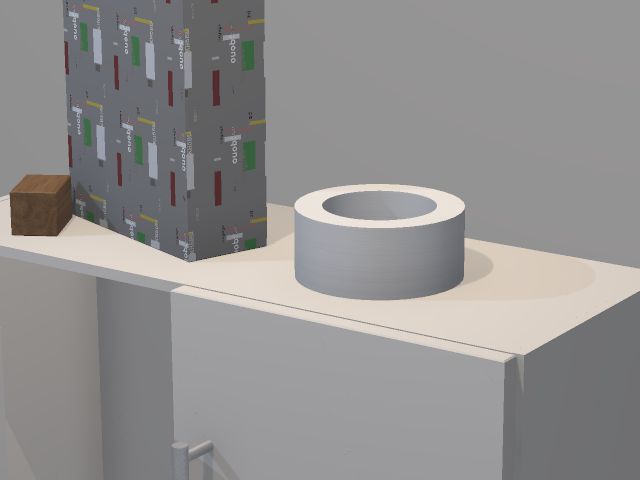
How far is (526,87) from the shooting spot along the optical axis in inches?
177.12

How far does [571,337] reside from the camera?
4.040 ft

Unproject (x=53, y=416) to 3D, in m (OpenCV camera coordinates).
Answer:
(-0.214, 0.142, 1.620)

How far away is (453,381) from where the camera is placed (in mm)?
1199

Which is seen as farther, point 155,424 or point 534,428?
point 155,424

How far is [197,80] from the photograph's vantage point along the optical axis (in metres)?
1.342

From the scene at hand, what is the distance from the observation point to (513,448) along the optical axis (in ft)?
3.940

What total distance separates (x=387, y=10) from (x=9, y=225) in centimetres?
313.7

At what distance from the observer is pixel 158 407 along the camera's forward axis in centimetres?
163.0

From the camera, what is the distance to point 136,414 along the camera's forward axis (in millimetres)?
1646

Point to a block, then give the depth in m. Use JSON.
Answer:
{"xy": [41, 205], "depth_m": 1.429}

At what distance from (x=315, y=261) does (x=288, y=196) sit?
3.422 m

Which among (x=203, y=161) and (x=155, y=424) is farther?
(x=155, y=424)

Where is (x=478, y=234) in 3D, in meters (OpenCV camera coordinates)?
(0.363, -0.013, 4.621)

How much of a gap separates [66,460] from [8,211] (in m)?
0.246

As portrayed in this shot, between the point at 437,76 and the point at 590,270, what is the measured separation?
322.2cm

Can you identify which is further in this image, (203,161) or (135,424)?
(135,424)

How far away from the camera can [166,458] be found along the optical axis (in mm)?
1638
